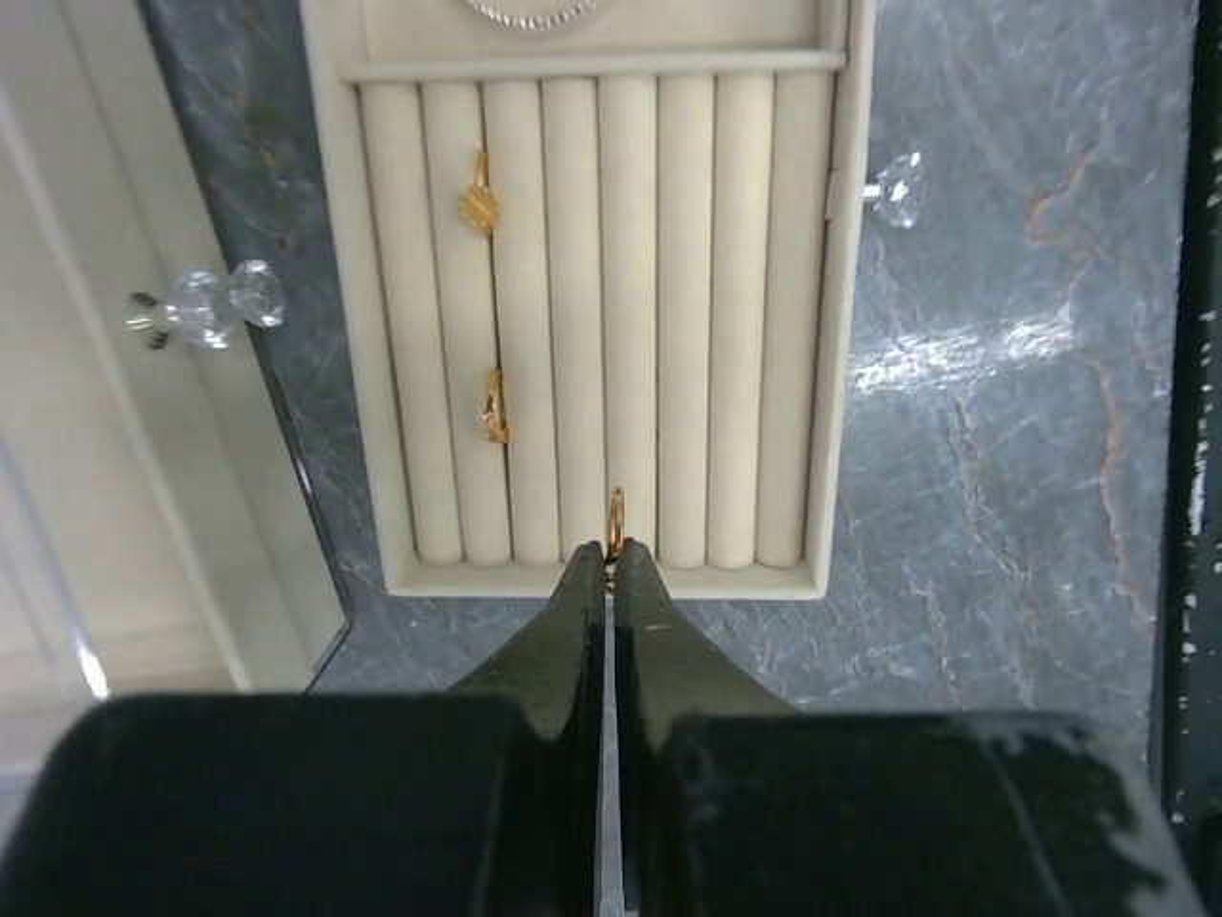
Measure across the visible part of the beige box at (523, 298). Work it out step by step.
Physical size ≈ 13.5 cm
Endpoints: (344, 298), (850, 298)
Size in pixels = 850 − 344 = 506 px
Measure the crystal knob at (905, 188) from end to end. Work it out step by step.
Physical size ≈ 1.6 cm
Endpoints: (879, 215), (922, 172)
Size in pixels = √((922 − 879)² + (215 − 172)²) = 61 px
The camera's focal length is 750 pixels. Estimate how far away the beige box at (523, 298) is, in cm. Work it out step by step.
Depth = focal length × physical size / size in pixels = 750 × 13.5 / 506 = 20.0 cm
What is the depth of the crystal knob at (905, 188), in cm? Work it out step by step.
Depth = focal length × physical size / size in pixels = 750 × 1.6 / 61 = 19.7 cm
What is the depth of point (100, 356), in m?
0.17
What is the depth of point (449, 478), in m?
0.23
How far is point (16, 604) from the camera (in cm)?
22.0
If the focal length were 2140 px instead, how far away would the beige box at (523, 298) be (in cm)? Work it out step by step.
Depth = focal length × physical size / size in pixels = 2140 × 13.5 / 506 = 57.1 cm
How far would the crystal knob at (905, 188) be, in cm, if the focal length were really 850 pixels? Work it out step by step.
Depth = focal length × physical size / size in pixels = 850 × 1.6 / 61 = 22.3 cm
